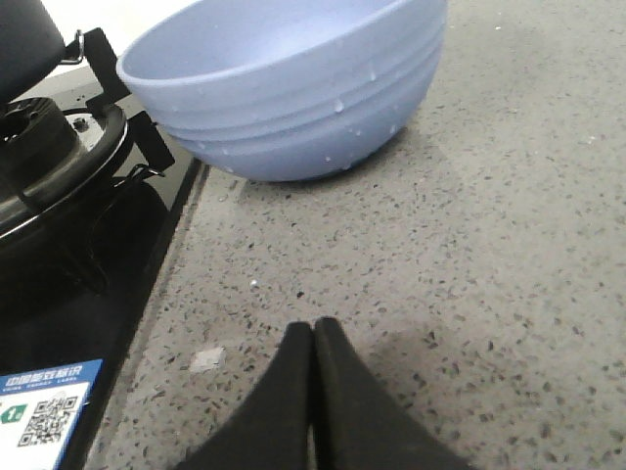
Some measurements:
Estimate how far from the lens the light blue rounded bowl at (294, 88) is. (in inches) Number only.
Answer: 6.3
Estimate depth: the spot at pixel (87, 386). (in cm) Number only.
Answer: 16.8
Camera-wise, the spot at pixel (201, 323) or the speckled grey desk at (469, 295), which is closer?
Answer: speckled grey desk at (469, 295)
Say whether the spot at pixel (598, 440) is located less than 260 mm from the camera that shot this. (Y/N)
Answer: Y
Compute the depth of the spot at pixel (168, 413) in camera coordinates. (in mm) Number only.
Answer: 153
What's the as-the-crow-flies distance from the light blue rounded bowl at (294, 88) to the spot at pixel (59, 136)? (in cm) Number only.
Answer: 21.6
